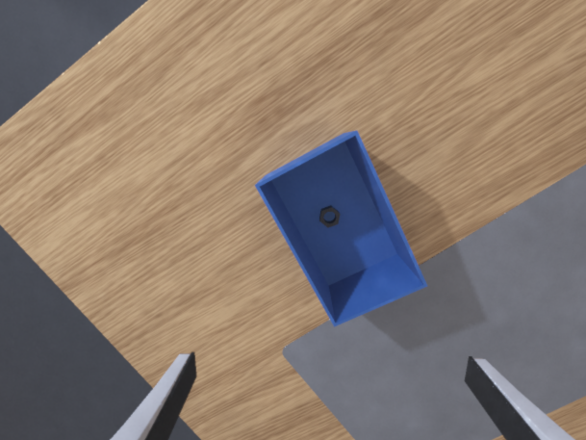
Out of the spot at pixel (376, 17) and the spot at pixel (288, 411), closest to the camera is the spot at pixel (376, 17).
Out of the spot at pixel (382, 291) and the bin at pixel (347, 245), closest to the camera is the spot at pixel (382, 291).
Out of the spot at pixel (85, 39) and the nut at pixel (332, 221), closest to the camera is the nut at pixel (332, 221).
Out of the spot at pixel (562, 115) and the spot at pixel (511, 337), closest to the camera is the spot at pixel (562, 115).
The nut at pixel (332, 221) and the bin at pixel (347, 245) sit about 2.8 centimetres from each other.
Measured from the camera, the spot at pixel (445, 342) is 29.0 centimetres away.
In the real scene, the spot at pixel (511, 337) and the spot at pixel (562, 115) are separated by 20.7 centimetres, point to point.
